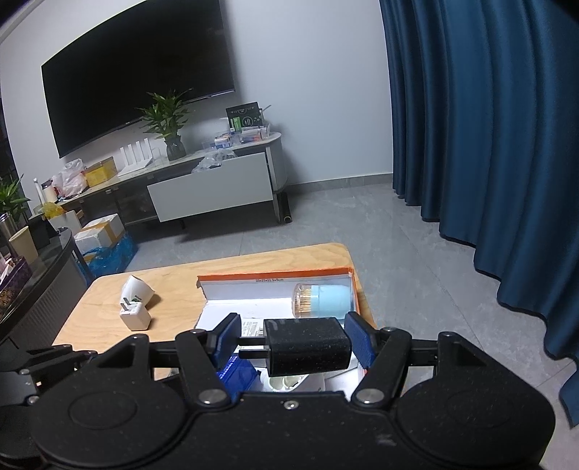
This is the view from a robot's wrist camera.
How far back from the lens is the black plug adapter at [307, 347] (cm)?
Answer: Approximately 11.5 cm.
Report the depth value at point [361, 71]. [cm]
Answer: Approximately 120.8 cm.
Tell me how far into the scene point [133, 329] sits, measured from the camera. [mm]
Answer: Approximately 352 mm.
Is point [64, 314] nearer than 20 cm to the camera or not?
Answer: Nope.
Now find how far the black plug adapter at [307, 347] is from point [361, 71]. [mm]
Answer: Approximately 1567 mm.
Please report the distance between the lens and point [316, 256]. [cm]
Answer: Approximately 45.0 cm.
